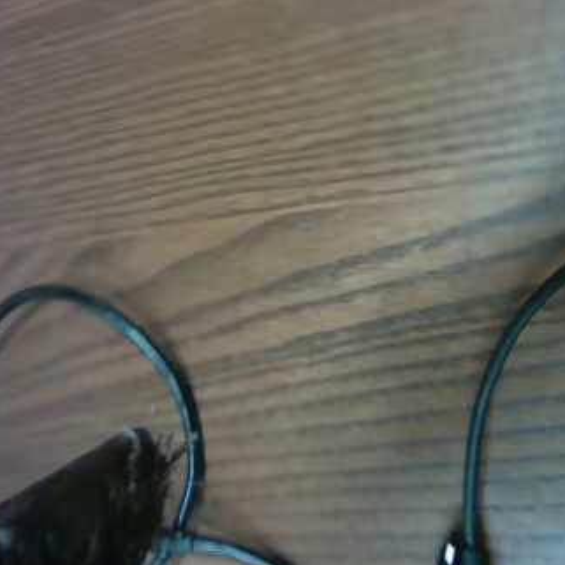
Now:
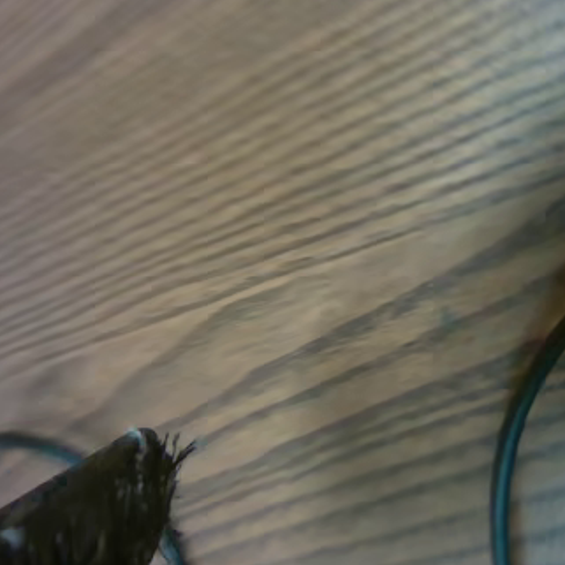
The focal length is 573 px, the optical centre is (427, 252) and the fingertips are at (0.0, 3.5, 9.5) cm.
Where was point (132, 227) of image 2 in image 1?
[209, 136]
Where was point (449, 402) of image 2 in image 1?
[455, 322]
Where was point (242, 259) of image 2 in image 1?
[304, 180]
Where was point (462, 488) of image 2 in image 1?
[450, 390]
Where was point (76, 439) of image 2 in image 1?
[118, 303]
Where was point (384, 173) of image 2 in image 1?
[442, 135]
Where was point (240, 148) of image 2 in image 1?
[324, 90]
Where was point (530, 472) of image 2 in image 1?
[507, 385]
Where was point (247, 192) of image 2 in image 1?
[321, 127]
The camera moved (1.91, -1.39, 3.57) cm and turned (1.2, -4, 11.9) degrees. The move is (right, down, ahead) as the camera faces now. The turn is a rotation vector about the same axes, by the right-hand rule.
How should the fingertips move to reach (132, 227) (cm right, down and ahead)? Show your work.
In image 1: (209, 136)
Lens distortion: small
With the camera's turn undone = (209, 136) rotated by (-1.2, 4, -11.9) degrees = (237, 193)
Shift in x = 237 - 132 = 105 px
Pixels from centre = 237 - 427 = -190 px
Depth = (focal length · move right - pixels from centre · move ahead) / shift = (573 · 1.91 - (-190) · 3.57) / 105 = (1094.43 - (-678.3)) / 105 = 1772.73 / 105 = 16.9 cm
Right of the camera = (x - centre x) · depth / focal length = (132 - 427) · 16.9 / 573 = -8.7 cm
Down from the camera = (y - centre y) · depth / focal length = (227 - 252) · 16.9 / 573 = -0.7 cm
From the fingertips = (right, down, depth) - fingertips = (-8.7, -0.7, 16.9) - (0.0, 3.5, 9.5) = (-8.7, -4.2, 7.4) cm
Between the fingers? no
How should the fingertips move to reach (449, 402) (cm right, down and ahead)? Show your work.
In image 1: (455, 322)
Lens distortion: small
With the camera's turn undone = (455, 322) rotated by (-1.2, 4, -11.9) degrees = (510, 323)
Shift in y = 323 - 402 = -79 px
Pixels from centre = 323 - 252 = 71 px
Depth = (focal length · move down - pixels from centre · move ahead) / shift = (573 · (-1.39) - 71 · 3.57) / (-79) = (-796.47 - 253.47) / (-79) = -1049.94 / (-79) = 13.3 cm
Right of the camera = (x - centre x) · depth / focal length = (449 - 427) · 13.3 / 573 = 0.5 cm
Down from the camera = (y - centre y) · depth / focal length = (402 - 252) · 13.3 / 573 = 3.5 cm
From the fingertips = (right, down, depth) - fingertips = (0.5, 3.5, 13.3) - (0.0, 3.5, 9.5) = (0.5, 0.0, 3.8) cm
Between the fingers? no
